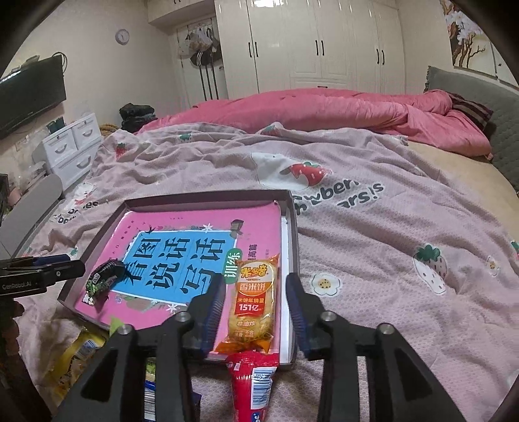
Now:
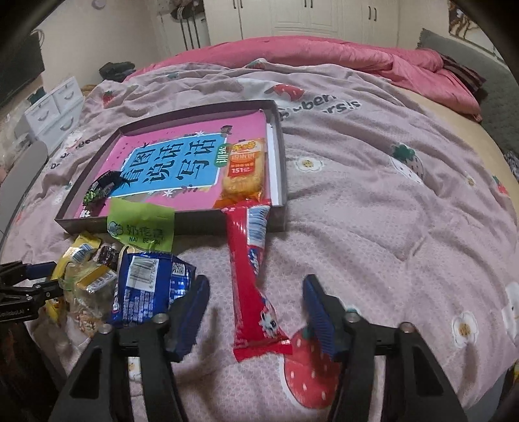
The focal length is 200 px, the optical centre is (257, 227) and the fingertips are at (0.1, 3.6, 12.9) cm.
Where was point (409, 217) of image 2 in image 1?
[425, 344]
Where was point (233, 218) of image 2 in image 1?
[237, 377]
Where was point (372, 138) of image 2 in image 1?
[397, 240]
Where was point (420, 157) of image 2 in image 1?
[445, 254]
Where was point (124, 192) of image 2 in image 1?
[127, 289]
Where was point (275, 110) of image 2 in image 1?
[291, 204]
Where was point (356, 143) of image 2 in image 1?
[379, 250]
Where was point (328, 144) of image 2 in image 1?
[349, 251]
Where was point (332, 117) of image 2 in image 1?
[355, 215]
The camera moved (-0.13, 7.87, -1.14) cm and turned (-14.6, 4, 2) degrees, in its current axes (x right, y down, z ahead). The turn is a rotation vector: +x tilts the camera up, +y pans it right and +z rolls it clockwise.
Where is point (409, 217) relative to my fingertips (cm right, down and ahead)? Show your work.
Match in image 1: (425, 344)
Lens distortion: too large to triangulate
Depth ≈ 15.0 cm
Right of the camera ≈ 14.6 cm
Down from the camera ≈ -0.9 cm
From the fingertips = (right, down, depth) − fingertips = (14.6, -0.9, 15.0) − (0.1, 3.6, 12.9) = (14.5, -4.5, 2.1) cm
Between the fingers? no
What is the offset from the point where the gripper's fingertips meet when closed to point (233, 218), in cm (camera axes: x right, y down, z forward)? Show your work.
Match in image 1: (237, 377)
Lens distortion: too large to triangulate
Depth ≈ 13.5 cm
Right of the camera = (x − centre x) × depth ÷ focal length = (233 − 257) × 13.5 ÷ 200 = -1.6 cm
Down from the camera = (y − centre y) × depth ÷ focal length = (218 − 227) × 13.5 ÷ 200 = -0.6 cm
From the fingertips = (right, down, depth) − fingertips = (-1.6, -0.6, 13.5) − (0.1, 3.6, 12.9) = (-1.7, -4.2, 0.6) cm
Between the fingers? no
